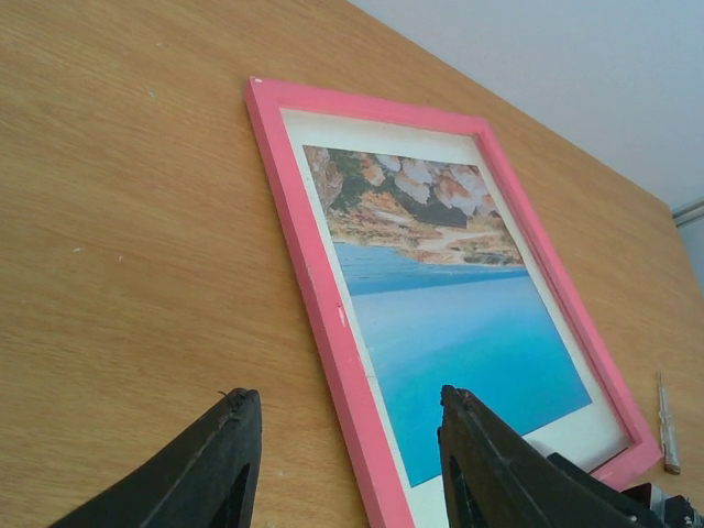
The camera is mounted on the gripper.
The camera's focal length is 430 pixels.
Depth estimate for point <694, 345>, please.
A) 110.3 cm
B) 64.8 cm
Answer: B) 64.8 cm
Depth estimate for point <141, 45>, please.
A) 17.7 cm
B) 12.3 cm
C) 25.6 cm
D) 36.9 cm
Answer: D) 36.9 cm
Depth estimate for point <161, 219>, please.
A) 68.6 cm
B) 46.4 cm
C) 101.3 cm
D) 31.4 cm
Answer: D) 31.4 cm
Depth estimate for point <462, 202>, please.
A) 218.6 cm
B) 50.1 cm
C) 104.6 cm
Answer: B) 50.1 cm
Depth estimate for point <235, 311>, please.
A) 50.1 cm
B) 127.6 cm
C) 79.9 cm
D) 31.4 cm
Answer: D) 31.4 cm
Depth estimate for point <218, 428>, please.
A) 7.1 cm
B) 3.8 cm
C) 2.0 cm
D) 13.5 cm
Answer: A) 7.1 cm
